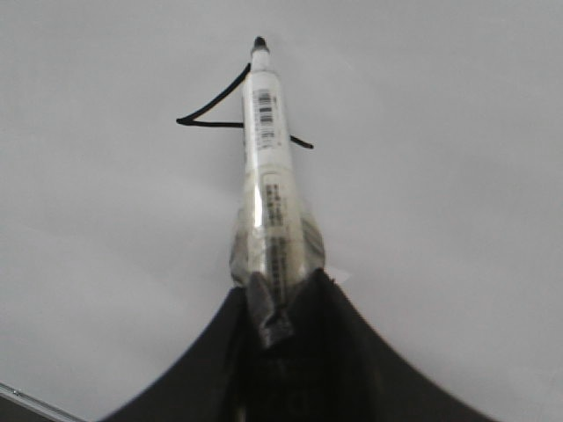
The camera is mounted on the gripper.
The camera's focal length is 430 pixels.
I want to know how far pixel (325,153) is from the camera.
The depth is 7.7 in.
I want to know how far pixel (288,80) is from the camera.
The depth is 7.4 in.
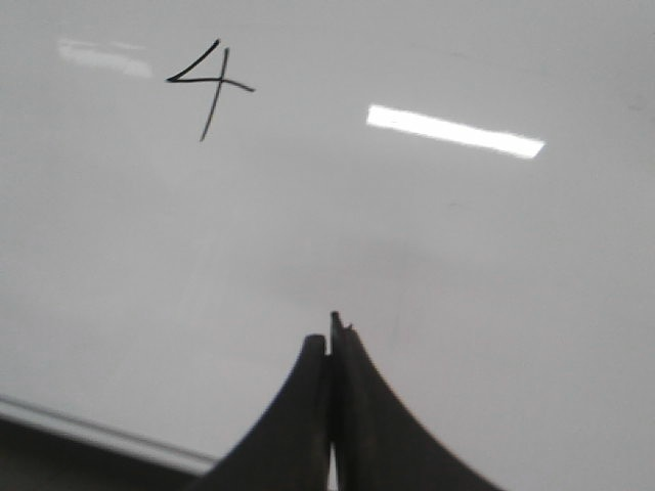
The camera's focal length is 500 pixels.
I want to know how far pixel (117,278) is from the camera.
The depth is 16.3 in.
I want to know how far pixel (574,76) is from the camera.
The depth is 13.5 in.
